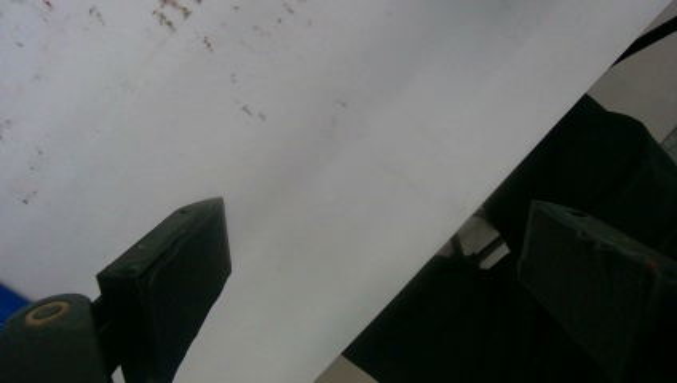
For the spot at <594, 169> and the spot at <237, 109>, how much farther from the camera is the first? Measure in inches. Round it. 5 inches
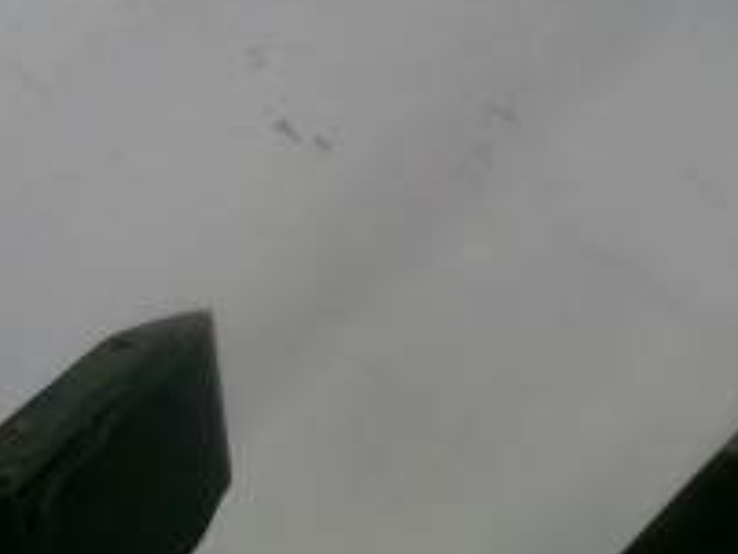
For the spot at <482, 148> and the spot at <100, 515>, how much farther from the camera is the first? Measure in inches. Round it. 6 inches
